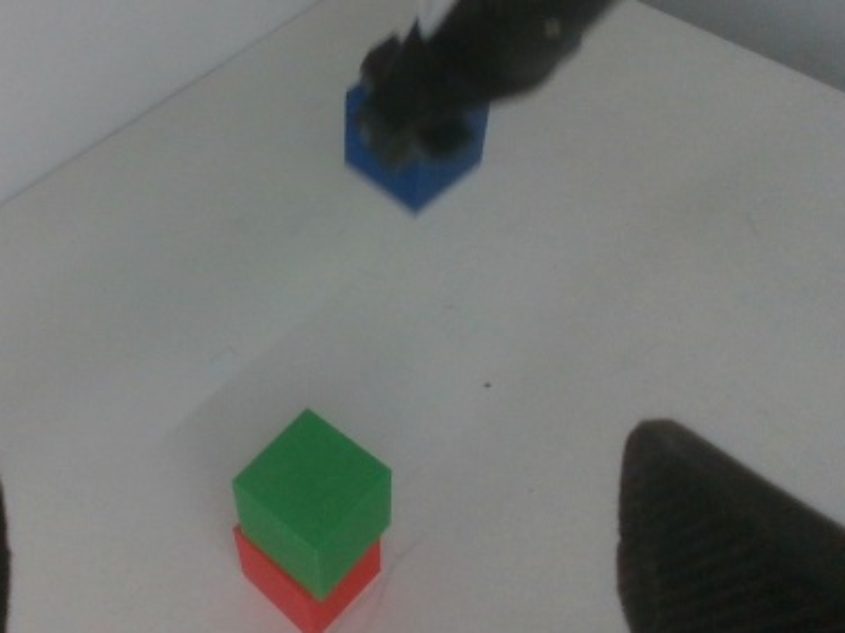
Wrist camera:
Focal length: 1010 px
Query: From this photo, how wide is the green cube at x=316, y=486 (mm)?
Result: 65 millimeters.
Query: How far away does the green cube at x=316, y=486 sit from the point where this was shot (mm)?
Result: 424 millimeters.
